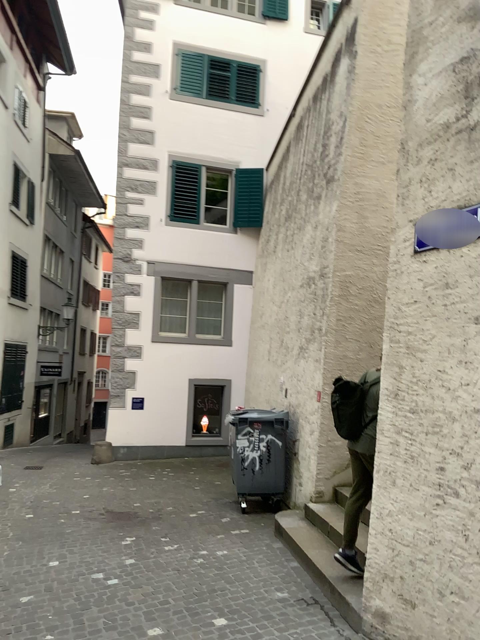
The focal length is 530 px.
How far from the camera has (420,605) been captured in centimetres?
318

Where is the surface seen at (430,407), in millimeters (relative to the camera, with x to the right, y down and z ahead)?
(1169, 553, 3305)

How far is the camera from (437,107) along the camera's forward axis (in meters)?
3.59

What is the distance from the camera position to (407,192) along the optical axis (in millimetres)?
3760

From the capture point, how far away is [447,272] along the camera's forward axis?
3.32 meters

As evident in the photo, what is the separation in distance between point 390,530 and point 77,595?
2618mm

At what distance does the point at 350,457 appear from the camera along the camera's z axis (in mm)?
4391

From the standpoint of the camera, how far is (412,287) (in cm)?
360

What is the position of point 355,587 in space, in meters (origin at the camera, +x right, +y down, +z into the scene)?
(0.85, 2.01, 3.99)

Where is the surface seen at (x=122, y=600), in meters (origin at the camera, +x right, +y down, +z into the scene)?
(-0.94, 2.24, 4.24)

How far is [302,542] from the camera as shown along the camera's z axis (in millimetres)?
4766

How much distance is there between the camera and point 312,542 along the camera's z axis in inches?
186

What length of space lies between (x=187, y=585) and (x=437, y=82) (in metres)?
4.31

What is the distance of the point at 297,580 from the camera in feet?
14.7
